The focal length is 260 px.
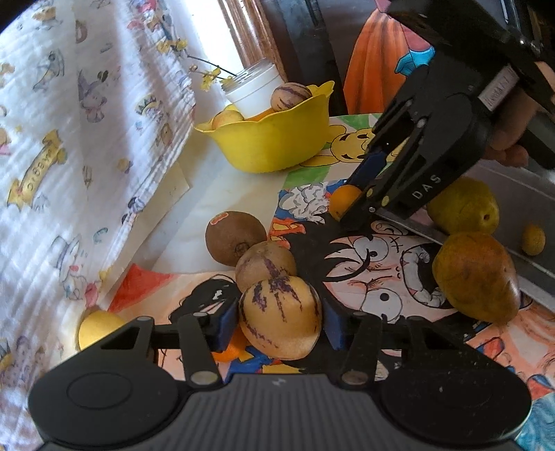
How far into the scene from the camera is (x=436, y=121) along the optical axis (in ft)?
0.391

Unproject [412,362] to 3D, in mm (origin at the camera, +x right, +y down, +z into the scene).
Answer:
(38, 34, 60)

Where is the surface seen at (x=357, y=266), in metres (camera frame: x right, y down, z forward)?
(0.064, 0.021, 0.203)

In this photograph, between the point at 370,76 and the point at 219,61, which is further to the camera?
the point at 370,76

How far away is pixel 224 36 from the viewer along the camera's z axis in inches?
14.94

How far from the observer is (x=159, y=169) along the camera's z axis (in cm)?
27.9

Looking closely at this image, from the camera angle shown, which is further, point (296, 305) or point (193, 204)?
point (193, 204)

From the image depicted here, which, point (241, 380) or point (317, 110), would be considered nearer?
point (241, 380)

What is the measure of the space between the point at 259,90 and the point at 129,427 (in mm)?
350

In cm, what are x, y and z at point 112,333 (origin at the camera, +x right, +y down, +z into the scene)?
(-6.3, 3.5, 7.7)

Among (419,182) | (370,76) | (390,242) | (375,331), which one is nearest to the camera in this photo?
(375,331)

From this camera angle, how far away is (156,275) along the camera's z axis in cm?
26.9

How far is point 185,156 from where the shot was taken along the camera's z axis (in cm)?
36.8

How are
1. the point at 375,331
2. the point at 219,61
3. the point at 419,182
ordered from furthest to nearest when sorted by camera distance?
1. the point at 219,61
2. the point at 419,182
3. the point at 375,331

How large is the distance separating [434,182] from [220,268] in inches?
8.11

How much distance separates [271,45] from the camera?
0.390m

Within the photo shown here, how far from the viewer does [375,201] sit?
6.65 inches

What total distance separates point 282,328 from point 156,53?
0.372 metres

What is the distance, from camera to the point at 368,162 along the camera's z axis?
0.680ft

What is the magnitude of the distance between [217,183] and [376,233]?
0.278 metres

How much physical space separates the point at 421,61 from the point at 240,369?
31.30 inches

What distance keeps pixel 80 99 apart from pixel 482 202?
0.377 meters

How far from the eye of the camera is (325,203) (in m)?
0.284
